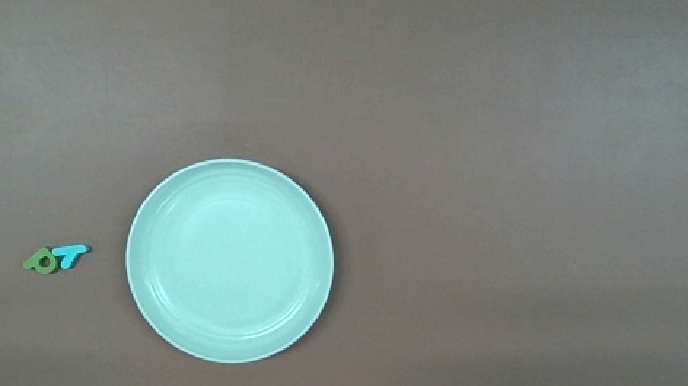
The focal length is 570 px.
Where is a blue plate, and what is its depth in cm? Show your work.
Location: (229, 261)
Endpoints: (126, 260), (333, 260)
Apparent size = 333 - 126 = 207 px
Real size ≈ 19.8 cm
Distance from the camera = focal length * real size / apparent size = 570 * 19.8 / 207 = 54.5 cm
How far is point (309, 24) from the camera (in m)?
0.527
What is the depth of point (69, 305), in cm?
57.6
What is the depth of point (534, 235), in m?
0.553
